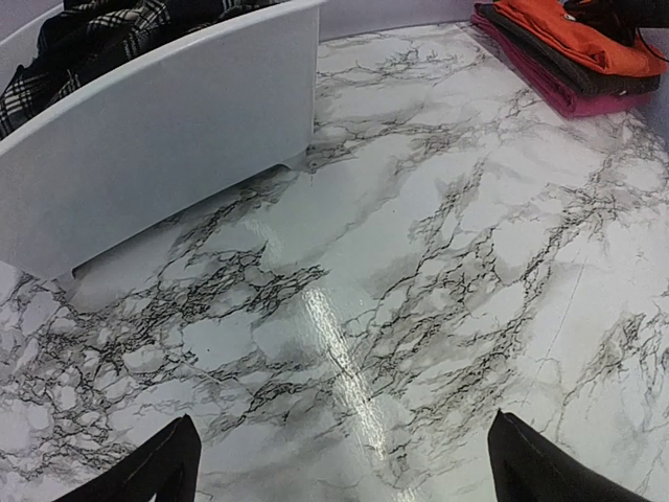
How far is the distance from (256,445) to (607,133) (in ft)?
1.736

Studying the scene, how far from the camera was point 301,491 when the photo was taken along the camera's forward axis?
203mm

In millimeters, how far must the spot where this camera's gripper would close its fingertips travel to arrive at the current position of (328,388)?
148

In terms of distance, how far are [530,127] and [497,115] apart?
0.141 ft

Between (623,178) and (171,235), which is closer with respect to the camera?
(171,235)

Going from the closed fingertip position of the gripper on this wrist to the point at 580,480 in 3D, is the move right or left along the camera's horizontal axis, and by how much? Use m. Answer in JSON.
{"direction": "right", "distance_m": 0.049}

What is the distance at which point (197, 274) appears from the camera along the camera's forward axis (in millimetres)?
275

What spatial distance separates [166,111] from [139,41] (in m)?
0.075

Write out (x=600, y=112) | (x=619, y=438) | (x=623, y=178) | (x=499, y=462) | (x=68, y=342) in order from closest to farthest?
1. (x=499, y=462)
2. (x=619, y=438)
3. (x=68, y=342)
4. (x=623, y=178)
5. (x=600, y=112)

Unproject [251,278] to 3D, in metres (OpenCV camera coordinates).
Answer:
(-0.071, 0.016, 0.272)

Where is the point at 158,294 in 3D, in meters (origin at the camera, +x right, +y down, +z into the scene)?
(-0.152, 0.030, 0.267)

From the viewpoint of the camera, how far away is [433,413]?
0.225m

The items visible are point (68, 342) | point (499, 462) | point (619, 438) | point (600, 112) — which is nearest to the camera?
point (499, 462)

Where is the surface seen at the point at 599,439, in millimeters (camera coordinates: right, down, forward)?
(208, 146, 205)

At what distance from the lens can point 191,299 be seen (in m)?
0.265

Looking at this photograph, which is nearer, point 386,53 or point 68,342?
point 68,342

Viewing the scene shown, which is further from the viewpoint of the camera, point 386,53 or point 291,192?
point 386,53

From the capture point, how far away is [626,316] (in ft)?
0.821

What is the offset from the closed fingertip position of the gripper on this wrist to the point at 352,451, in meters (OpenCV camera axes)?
(0.007, 0.078, 0.123)

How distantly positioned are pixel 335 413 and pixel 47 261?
26.4cm

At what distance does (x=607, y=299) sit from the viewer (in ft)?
0.847

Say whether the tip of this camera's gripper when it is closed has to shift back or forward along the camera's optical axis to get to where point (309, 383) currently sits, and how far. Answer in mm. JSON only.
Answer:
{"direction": "forward", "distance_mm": 144}

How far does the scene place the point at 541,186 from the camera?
313 millimetres

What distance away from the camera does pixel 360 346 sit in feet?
0.815

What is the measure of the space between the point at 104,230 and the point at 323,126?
23.3 centimetres

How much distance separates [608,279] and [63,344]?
1.666 feet

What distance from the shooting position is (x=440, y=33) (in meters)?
0.444
